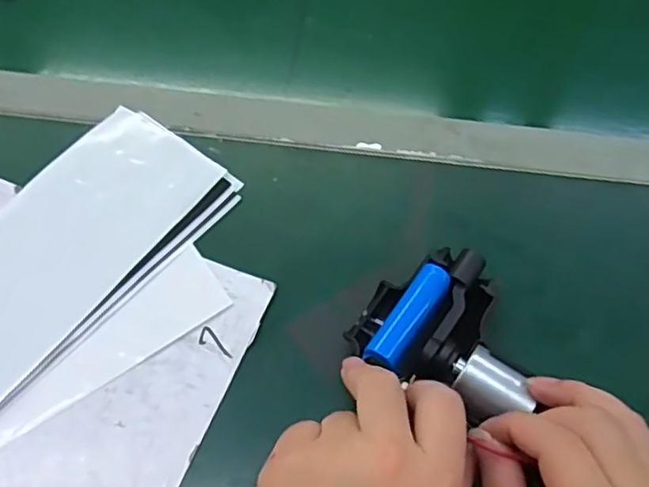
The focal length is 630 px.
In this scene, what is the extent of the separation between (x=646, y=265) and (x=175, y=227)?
31.3 cm

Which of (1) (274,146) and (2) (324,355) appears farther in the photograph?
(1) (274,146)

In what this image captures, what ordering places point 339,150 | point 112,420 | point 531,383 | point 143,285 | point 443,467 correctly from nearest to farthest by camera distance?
point 443,467 < point 531,383 < point 112,420 < point 143,285 < point 339,150

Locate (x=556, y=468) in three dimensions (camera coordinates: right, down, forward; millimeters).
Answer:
(99, 96, 269)

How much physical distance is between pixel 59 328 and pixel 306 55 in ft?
2.306

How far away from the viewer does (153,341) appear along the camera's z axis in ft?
1.263

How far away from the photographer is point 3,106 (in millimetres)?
470

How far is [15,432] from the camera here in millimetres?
358

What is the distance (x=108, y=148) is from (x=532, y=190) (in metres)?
0.305

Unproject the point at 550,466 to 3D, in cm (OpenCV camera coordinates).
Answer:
(9.8, 9.6, 27.1)

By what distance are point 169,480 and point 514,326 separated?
228mm

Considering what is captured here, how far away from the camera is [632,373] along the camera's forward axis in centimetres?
37.9

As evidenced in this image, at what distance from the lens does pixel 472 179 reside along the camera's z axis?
1.483 feet

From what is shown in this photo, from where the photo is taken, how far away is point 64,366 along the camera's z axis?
376 mm

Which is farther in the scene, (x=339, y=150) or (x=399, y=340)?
(x=339, y=150)

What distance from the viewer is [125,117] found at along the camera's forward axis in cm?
46.7

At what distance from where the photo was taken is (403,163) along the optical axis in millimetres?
456

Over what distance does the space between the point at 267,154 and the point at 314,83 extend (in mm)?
574

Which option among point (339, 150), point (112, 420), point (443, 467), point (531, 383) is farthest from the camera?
point (339, 150)

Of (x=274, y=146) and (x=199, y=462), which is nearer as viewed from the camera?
(x=199, y=462)

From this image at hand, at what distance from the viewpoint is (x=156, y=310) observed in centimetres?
39.4

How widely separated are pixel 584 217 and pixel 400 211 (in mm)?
128

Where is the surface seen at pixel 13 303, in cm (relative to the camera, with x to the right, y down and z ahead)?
(-19.6, 3.8, 39.5)
